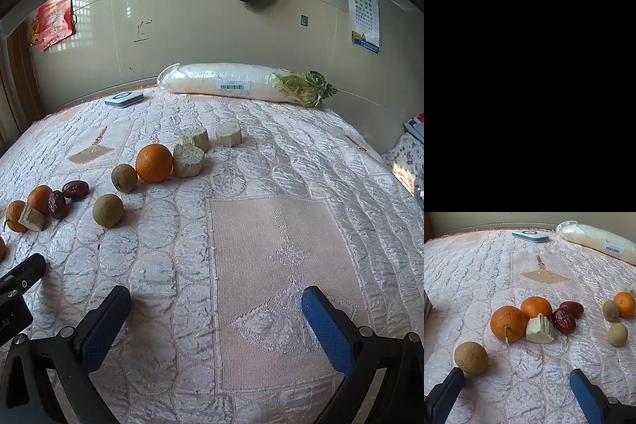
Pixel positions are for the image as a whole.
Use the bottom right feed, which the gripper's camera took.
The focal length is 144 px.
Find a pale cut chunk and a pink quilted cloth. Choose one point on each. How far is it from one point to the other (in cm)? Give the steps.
Pale cut chunk: at (540, 330), depth ≈ 11.5 cm
Pink quilted cloth: at (518, 414), depth ≈ 9.8 cm
Difference in the image plane ≈ 6.7 cm
Depth difference = 11.5 - 9.8 = 1.7 cm
Distance = √(difference in the image plane² + depth difference²) = √(6.7² + 1.7²) = 6.9 cm
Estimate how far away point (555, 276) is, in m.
0.209
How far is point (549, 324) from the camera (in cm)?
12.2
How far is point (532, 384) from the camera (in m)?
0.113
